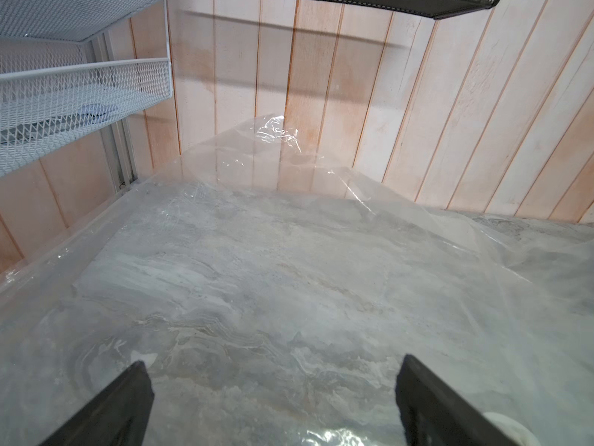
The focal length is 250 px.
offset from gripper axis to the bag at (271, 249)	left 0.4 cm / down 8.5 cm
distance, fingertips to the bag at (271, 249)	23.1 cm
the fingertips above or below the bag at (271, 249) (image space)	below
